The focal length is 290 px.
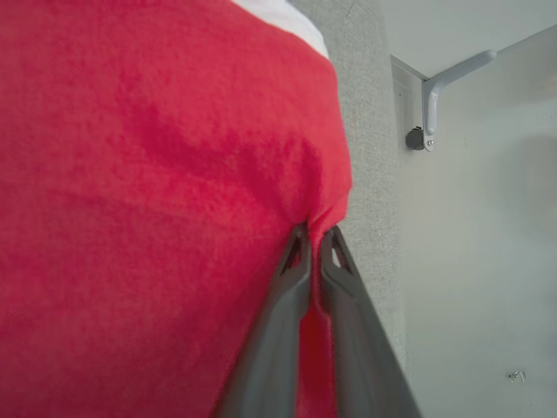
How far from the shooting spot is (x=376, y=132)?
0.666 feet

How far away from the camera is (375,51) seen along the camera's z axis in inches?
8.41

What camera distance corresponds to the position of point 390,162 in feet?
0.68

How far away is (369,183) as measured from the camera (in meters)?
0.19

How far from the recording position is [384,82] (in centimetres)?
21.6

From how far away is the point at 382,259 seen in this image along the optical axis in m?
0.19
